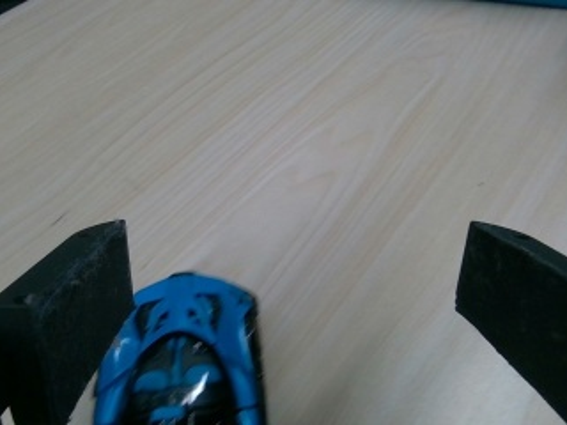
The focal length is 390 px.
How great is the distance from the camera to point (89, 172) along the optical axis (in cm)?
23.7

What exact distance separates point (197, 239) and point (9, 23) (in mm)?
314

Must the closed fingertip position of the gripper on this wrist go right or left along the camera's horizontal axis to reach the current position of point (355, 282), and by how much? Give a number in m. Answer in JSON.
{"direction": "right", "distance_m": 0.032}

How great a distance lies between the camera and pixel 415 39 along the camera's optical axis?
296 mm

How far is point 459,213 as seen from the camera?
21.0 centimetres

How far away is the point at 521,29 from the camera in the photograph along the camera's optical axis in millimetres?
297

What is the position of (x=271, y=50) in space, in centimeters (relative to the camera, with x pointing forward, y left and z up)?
(29.7, 0.9, 12.5)

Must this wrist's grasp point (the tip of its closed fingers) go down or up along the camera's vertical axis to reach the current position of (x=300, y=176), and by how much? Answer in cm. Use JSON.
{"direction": "up", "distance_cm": 2.9}

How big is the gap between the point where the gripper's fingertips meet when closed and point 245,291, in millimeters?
64

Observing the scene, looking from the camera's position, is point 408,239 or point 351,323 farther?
point 408,239

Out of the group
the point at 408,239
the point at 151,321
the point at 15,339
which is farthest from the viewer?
the point at 408,239

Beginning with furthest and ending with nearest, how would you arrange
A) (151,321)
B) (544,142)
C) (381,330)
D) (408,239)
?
1. (544,142)
2. (408,239)
3. (381,330)
4. (151,321)

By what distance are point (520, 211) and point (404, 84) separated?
114 millimetres

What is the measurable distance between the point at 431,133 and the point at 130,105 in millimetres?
205

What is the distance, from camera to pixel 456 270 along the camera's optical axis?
0.634 ft

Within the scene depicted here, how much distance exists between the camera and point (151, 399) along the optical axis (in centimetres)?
13.6

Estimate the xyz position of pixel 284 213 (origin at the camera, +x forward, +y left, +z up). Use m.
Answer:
(0.214, 0.000, -0.001)

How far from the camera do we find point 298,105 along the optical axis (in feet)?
0.858

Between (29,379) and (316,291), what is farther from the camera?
(316,291)

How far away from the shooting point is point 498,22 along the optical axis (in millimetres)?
303

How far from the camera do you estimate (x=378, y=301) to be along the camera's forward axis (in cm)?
18.5

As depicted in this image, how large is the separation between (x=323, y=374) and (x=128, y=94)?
0.232m

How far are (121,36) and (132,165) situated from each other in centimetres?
15.1

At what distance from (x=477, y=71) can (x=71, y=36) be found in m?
0.329

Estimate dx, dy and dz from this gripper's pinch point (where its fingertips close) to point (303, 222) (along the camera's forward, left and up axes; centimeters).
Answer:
(9.7, -0.8, 0.2)

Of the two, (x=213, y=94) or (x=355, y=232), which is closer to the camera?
(x=355, y=232)

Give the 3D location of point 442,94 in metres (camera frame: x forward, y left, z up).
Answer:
(0.262, -0.105, 0.078)
